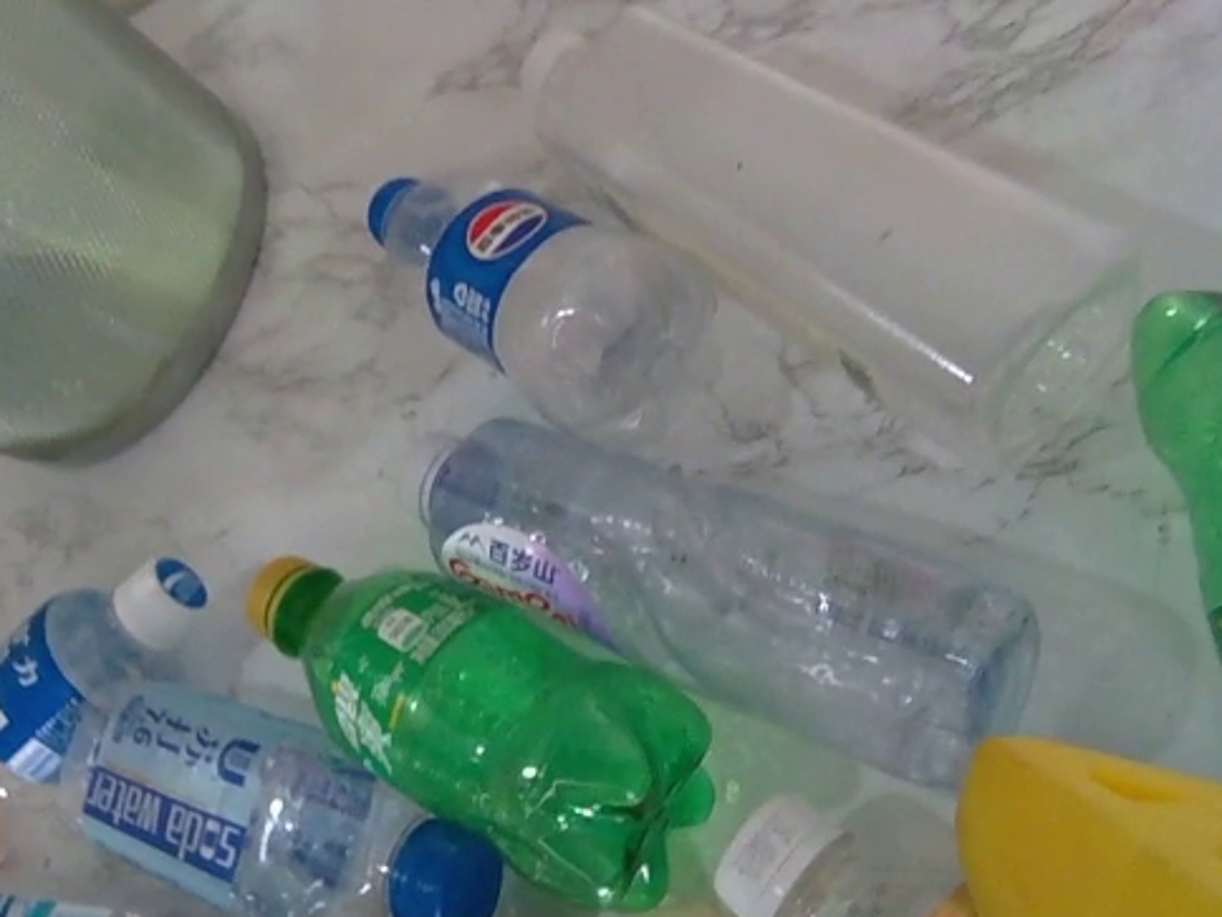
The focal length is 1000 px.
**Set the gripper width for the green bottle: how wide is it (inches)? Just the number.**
2.4

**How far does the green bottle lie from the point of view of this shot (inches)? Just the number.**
10.1

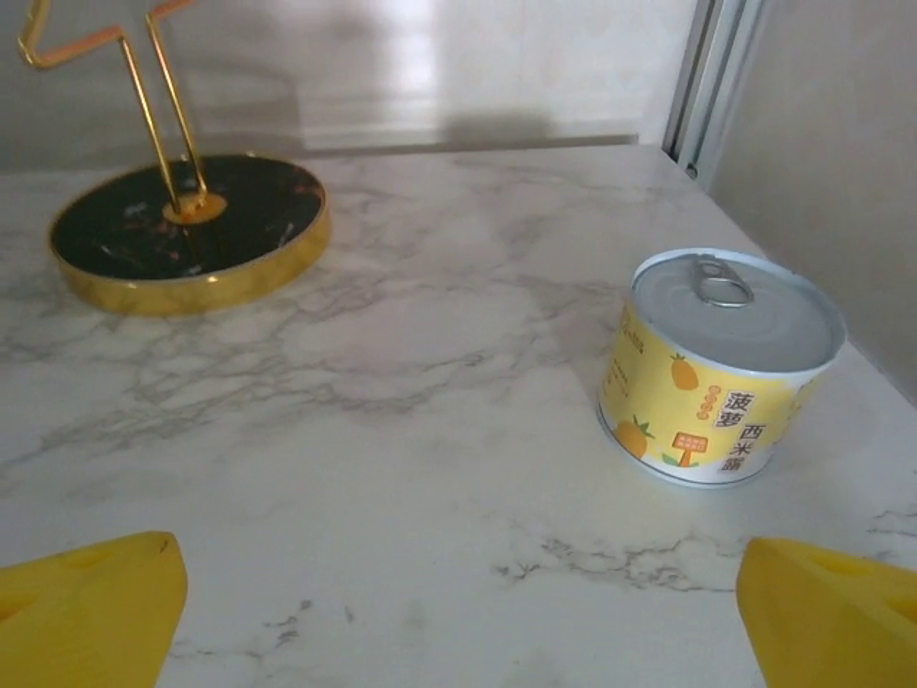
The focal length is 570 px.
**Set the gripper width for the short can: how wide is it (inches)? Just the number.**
2.8

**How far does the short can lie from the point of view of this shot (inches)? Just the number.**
7.2

